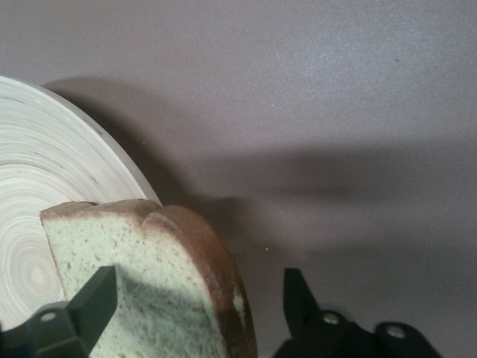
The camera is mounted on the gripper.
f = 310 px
Lateral offset, tool tip to the bread? Tell me briefly. 6 mm left.
Shift needed to aim at the plate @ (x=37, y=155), excluding any forward motion? Tell me briefly. Just 116 mm left and 60 mm up.
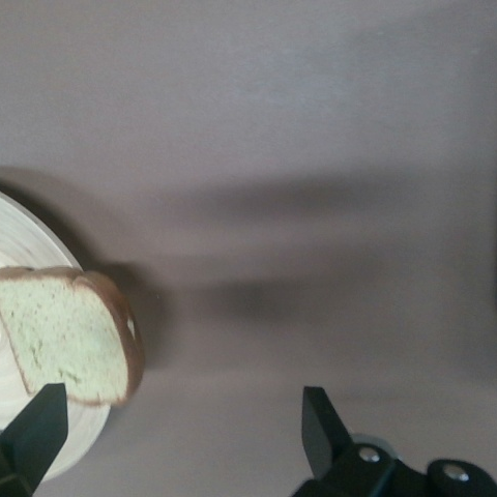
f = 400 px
Lateral offset, tool tip to the bread? Tell me briefly. 98 mm left.
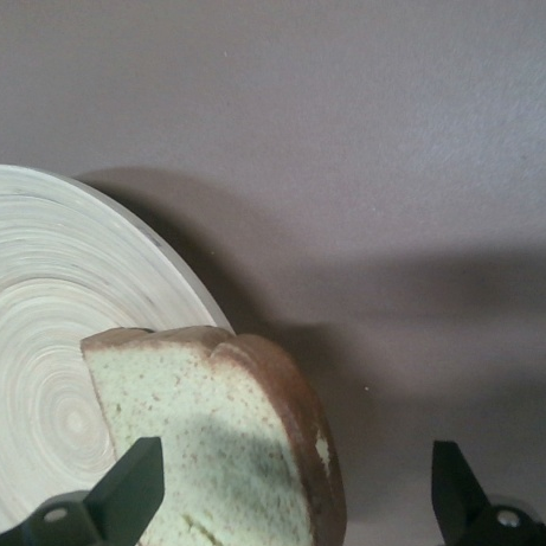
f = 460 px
Lateral offset, tool tip to the bread? Tell me briefly. 18 mm left.
